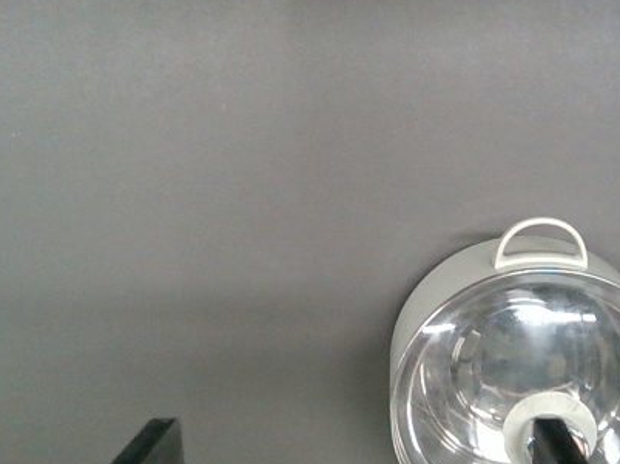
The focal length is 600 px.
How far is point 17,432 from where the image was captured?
688 millimetres

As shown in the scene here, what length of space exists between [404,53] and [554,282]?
0.252 meters

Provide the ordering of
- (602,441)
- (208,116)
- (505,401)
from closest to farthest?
(602,441), (505,401), (208,116)

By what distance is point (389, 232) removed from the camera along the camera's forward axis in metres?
0.580

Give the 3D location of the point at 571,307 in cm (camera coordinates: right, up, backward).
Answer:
(23.7, -6.9, -51.8)

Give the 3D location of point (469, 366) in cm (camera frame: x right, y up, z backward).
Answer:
(15.1, -12.7, -55.1)

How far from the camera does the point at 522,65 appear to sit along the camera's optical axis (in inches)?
20.89

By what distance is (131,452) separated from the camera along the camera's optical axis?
0.137 m

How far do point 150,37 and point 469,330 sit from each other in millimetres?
409

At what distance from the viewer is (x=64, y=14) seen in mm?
595

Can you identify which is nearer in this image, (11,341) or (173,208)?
(173,208)

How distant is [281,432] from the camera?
63.8 centimetres

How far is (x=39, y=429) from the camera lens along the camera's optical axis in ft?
2.242

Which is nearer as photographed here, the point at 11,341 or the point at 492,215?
the point at 492,215

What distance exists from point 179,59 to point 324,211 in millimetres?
199

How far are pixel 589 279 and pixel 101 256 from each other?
468mm

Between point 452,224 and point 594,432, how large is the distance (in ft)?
0.756

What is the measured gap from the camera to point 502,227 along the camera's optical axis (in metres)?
0.561

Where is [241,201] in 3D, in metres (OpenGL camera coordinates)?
(-0.066, 0.030, -0.599)

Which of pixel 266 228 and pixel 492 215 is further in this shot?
pixel 266 228

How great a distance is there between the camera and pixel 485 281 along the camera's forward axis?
1.450 ft

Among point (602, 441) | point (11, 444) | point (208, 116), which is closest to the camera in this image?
point (602, 441)

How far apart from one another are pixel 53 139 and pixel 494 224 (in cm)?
44.0
